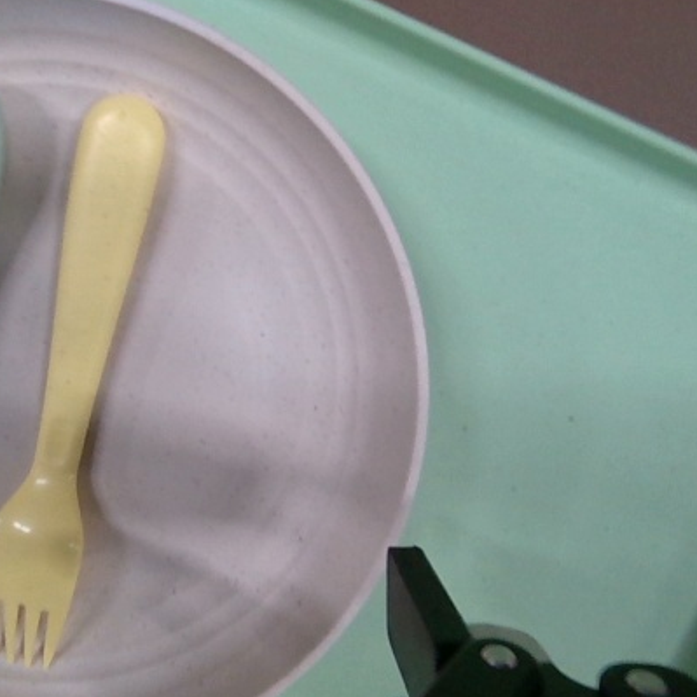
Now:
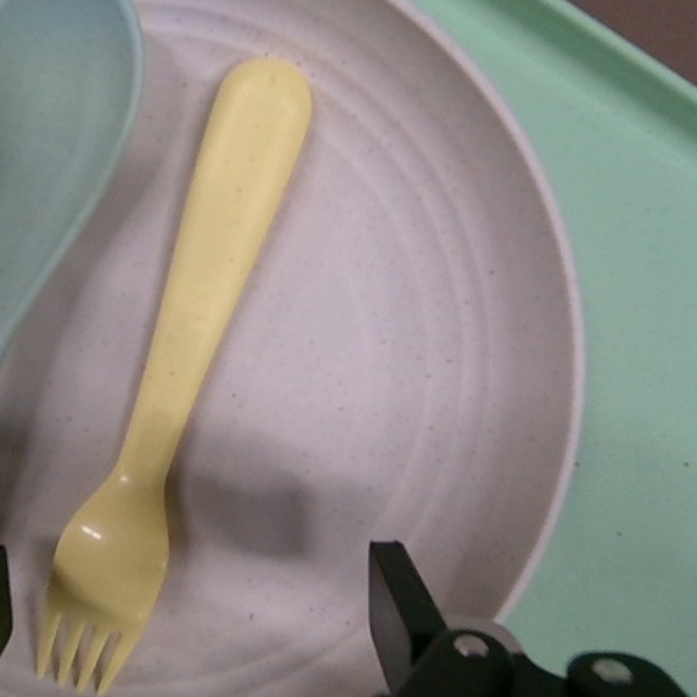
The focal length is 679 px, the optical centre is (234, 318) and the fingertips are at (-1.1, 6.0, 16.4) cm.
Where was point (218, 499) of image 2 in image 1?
[130, 487]
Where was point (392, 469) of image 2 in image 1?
[285, 448]
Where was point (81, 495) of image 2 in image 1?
[5, 494]
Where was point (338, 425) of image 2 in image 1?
[230, 413]
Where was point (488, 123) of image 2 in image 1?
[313, 132]
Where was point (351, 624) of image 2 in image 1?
[261, 590]
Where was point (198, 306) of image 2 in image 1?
[84, 322]
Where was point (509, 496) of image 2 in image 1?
[382, 465]
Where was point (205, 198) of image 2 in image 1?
[78, 226]
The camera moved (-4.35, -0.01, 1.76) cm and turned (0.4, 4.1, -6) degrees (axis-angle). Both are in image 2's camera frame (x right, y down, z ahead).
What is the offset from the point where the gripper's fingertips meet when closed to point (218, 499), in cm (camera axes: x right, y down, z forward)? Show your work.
Same point in image 1: (130, 487)
Lens distortion: small
Without the rotation = (130, 487) rotated by (-0.4, -4.1, 6) degrees = (62, 480)
Parallax in x = 62 - 218 = -156 px
Pixels from centre = 62 - 234 = -172 px
Depth = (focal length · move right - pixels from centre · move ahead) / parallax = (679 · (-4.35) - (-172) · 1.76) / (-156) = (-2953.65 - (-302.72)) / (-156) = -2650.93 / (-156) = 17.0 cm
Right of the camera = (x - centre x) · depth / focal length = (218 - 234) · 17.0 / 679 = -0.4 cm
Down from the camera = (y - centre y) · depth / focal length = (499 - 318) · 17.0 / 679 = 4.5 cm
From the fingertips = (right, down, depth) - fingertips = (-0.4, 4.5, 17.0) - (-1.1, 6.0, 16.4) = (0.7, -1.5, 0.6) cm
Is that point where the fingertips would close? maybe
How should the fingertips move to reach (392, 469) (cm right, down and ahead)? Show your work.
Same point in image 1: (285, 448)
Lens distortion: small
Without the rotation = (285, 448) rotated by (-0.4, -4.1, 6) degrees = (222, 455)
Parallax in x = 222 - 392 = -170 px
Pixels from centre = 222 - 234 = -12 px
Depth = (focal length · move right - pixels from centre · move ahead) / parallax = (679 · (-4.35) - (-12) · 1.76) / (-170) = (-2953.65 - (-21.12)) / (-170) = -2932.53 / (-170) = 17.3 cm
Right of the camera = (x - centre x) · depth / focal length = (392 - 234) · 17.3 / 679 = 4.0 cm
Down from the camera = (y - centre y) · depth / focal length = (469 - 318) · 17.3 / 679 = 3.8 cm
From the fingertips = (right, down, depth) - fingertips = (4.0, 3.8, 17.3) - (-1.1, 6.0, 16.4) = (5.1, -2.2, 0.9) cm
Is that point where the fingertips would close? no
